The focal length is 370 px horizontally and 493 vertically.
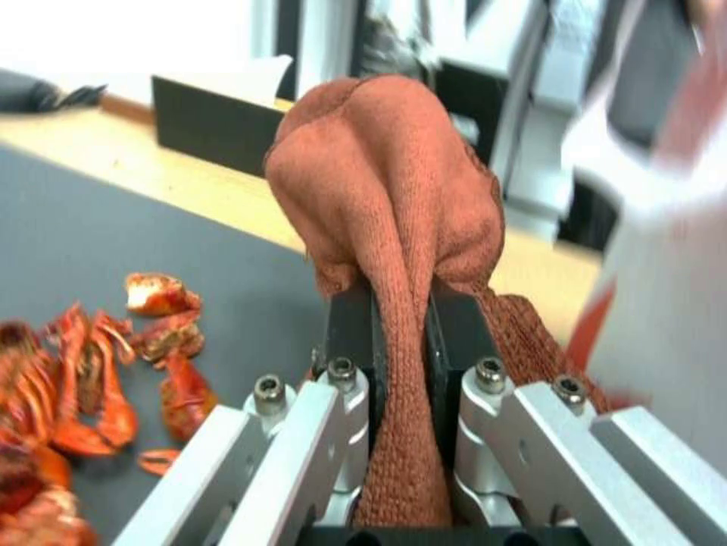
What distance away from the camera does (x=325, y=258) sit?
0.501 ft

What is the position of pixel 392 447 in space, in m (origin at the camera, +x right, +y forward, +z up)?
(0.007, 0.091, -0.031)

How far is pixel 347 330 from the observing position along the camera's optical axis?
101 millimetres

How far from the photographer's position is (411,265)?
11.7 centimetres

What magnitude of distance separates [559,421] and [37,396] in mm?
239

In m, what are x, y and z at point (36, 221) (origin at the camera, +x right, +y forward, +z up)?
(-0.318, 0.355, 0.041)

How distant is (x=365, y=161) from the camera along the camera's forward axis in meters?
0.142

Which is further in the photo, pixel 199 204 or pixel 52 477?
pixel 199 204

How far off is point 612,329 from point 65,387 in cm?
30.9

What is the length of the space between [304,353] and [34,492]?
16.7 cm

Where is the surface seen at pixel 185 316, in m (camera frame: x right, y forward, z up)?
(-0.131, 0.269, -0.021)

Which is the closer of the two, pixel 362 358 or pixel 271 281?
pixel 362 358

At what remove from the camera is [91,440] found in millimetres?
186

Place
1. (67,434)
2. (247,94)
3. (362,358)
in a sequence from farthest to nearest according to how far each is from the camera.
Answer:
(247,94)
(67,434)
(362,358)

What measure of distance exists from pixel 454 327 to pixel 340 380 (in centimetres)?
3.4

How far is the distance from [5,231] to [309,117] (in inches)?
13.38

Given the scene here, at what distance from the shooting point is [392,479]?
89 millimetres

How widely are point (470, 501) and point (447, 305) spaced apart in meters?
0.039

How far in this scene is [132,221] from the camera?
0.392m

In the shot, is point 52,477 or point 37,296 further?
point 37,296

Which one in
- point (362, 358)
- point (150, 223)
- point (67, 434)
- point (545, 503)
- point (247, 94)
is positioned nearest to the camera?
point (545, 503)

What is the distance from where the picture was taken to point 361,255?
0.121 m

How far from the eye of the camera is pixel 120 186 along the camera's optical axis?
44.8 cm
